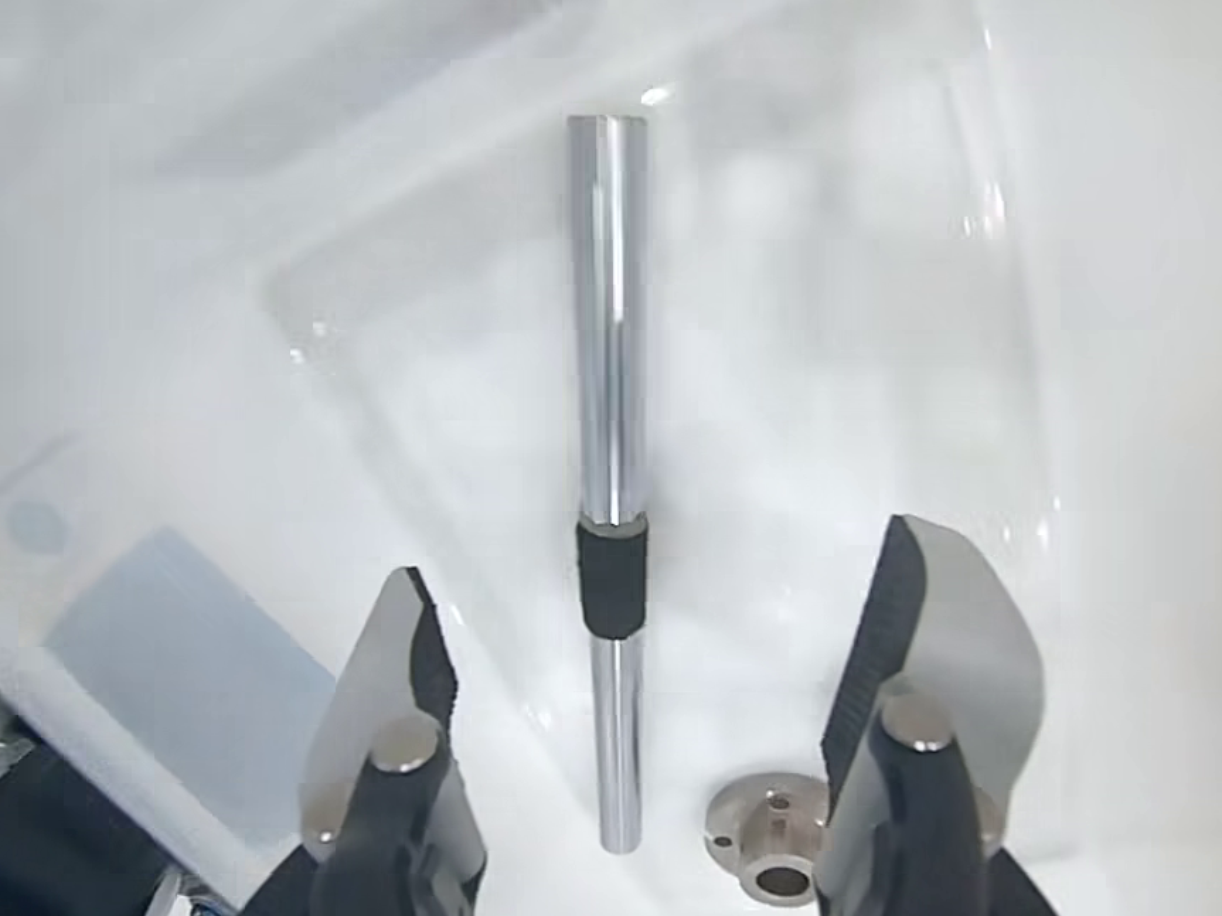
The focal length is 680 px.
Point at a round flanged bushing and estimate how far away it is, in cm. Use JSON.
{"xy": [769, 850], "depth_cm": 24.0}
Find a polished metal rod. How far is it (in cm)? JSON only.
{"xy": [612, 353], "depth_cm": 17.2}
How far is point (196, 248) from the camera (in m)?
0.17
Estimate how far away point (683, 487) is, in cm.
19.2
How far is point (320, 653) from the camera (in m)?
0.24
